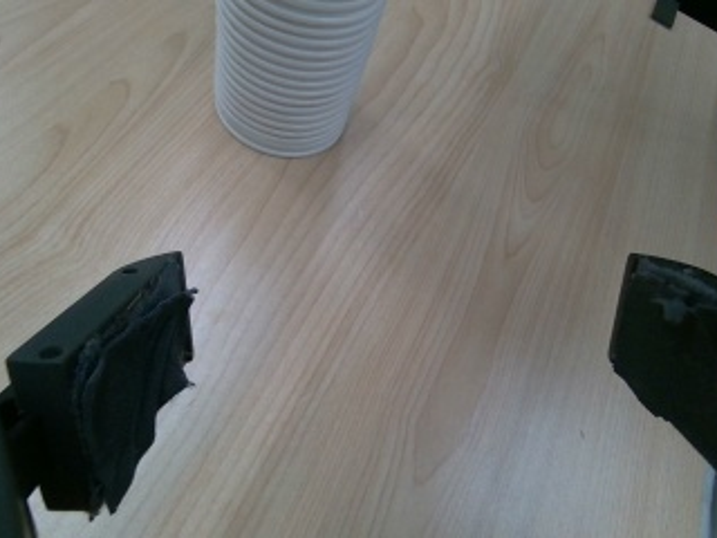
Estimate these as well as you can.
I'd like the distance from the camera to pixel [444, 397]. [cm]

21.7 centimeters

Measure how far pixel [122, 214] and pixel [169, 225] are from each other. [cm]

2.1 centimeters

Is the camera more than 13 centimeters away from pixel [404, 348]? True or false?

true

Ranking pixel [101, 393] and pixel [384, 321] by distance from the camera, which comes out farther?

pixel [384, 321]

Find the depth of pixel [169, 225]. [cm]

22.2 centimeters

